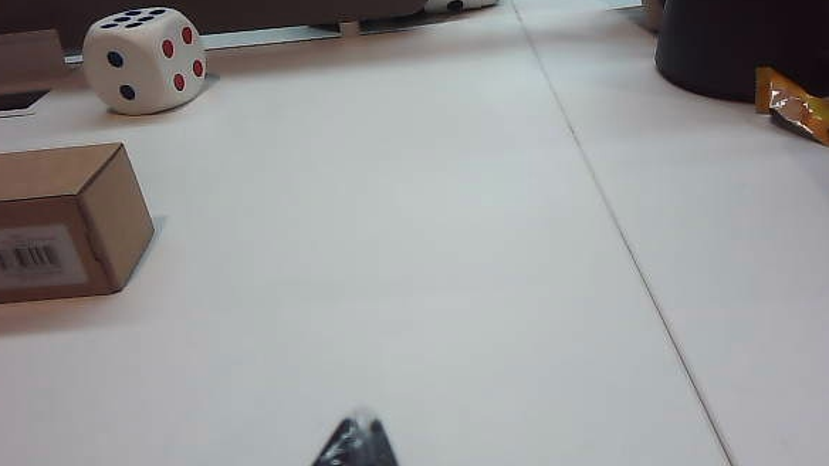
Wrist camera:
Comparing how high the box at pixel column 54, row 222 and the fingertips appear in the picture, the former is higher.
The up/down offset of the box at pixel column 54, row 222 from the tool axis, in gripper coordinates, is 129 millimetres down.
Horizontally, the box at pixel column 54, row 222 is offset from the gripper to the left.
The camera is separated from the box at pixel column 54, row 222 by 357 millimetres.
